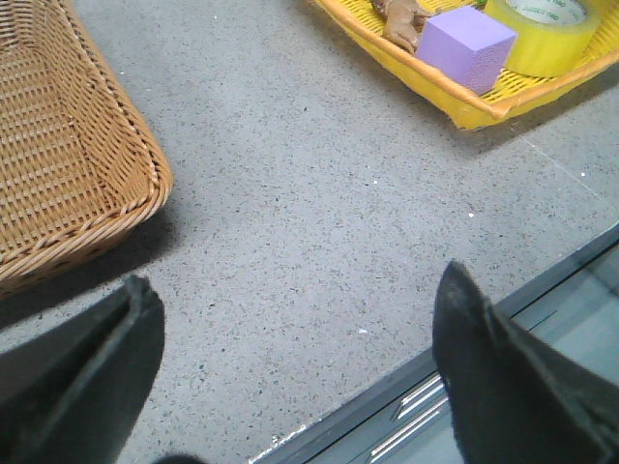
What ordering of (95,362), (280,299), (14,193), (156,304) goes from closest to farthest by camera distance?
(95,362)
(156,304)
(280,299)
(14,193)

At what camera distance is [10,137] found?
1.278 feet

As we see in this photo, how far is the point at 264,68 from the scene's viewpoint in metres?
0.493

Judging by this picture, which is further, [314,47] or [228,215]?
[314,47]

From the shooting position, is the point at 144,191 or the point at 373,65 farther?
the point at 373,65

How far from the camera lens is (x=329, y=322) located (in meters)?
0.315

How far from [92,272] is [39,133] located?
0.143m

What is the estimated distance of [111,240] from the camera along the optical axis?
0.288m

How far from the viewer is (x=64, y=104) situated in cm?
41.7

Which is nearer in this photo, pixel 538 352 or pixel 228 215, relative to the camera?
pixel 538 352

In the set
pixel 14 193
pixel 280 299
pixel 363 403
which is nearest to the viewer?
pixel 363 403

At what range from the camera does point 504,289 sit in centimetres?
33.7

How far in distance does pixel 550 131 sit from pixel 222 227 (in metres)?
0.317

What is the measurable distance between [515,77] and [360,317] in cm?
31.7

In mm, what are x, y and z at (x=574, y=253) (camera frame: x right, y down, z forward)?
(200, 33, 362)

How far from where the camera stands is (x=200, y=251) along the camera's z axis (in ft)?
1.135

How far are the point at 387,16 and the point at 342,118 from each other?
153mm

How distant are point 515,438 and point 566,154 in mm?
409

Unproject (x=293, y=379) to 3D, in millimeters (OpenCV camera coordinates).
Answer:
(-10, 103, 290)

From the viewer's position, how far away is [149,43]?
51.2 centimetres

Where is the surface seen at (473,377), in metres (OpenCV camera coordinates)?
(0.031, 0.032, 0.091)

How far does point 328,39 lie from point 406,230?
10.59 inches

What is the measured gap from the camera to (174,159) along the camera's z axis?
403mm
